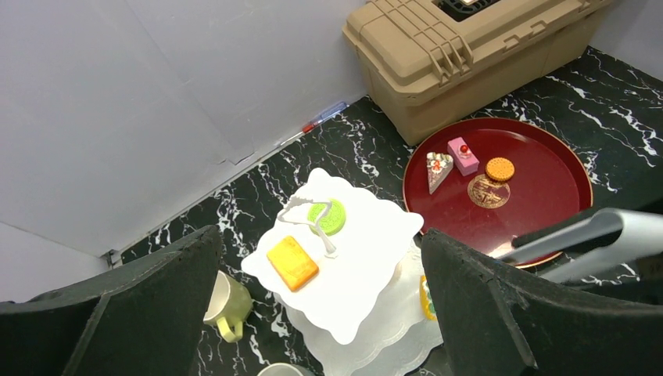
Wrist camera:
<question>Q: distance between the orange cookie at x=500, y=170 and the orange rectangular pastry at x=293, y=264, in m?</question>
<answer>0.447 m</answer>
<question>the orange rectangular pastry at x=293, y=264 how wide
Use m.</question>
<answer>0.036 m</answer>
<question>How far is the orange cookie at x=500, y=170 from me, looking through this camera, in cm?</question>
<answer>60.8 cm</answer>
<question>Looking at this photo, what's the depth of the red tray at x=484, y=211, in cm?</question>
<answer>59.3 cm</answer>
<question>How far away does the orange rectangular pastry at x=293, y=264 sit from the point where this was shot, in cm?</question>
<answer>35.6 cm</answer>
